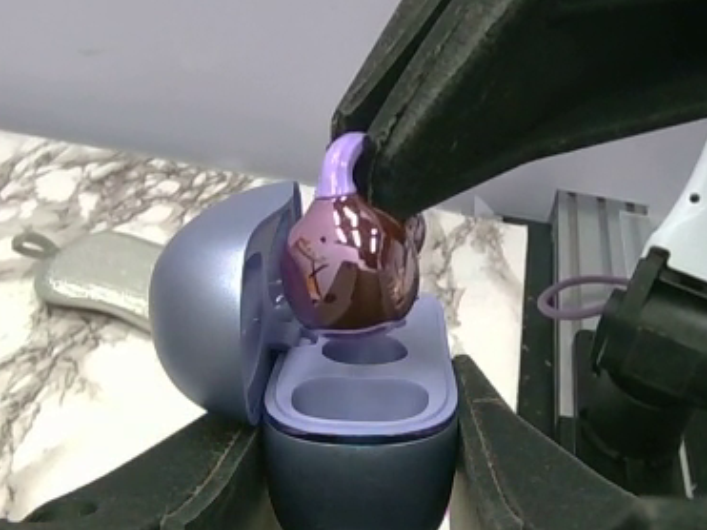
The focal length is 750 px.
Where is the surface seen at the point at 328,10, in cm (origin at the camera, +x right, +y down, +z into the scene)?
(-2.1, -22.9, 67.8)

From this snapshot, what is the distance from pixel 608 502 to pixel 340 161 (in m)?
0.054

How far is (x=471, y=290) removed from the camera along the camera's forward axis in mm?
624

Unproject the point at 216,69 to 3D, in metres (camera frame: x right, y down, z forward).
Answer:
(-0.132, -0.189, 0.738)

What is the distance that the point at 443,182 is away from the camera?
109 millimetres

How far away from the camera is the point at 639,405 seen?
0.452 m

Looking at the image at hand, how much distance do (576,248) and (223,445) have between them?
0.629 metres

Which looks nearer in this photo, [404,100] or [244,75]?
[404,100]

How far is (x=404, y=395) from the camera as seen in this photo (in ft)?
0.335

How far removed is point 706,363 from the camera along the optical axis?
392 millimetres

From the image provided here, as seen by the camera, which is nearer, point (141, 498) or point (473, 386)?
point (141, 498)

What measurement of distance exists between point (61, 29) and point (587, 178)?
1.761 ft

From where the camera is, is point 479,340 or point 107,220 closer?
point 479,340

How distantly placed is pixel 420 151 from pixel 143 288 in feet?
1.630

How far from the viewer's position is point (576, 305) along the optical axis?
61.8 centimetres

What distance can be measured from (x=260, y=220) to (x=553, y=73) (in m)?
0.049

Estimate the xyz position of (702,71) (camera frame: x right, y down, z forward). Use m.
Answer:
(0.062, -0.034, 0.128)

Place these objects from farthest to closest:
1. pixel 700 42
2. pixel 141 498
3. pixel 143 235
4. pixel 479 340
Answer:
pixel 143 235, pixel 479 340, pixel 700 42, pixel 141 498

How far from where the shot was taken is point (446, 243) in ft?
2.209

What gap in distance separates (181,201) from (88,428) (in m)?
0.264

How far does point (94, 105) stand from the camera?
2.604 ft

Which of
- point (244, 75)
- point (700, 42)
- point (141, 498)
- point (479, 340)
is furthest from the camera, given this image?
point (244, 75)

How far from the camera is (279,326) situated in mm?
109
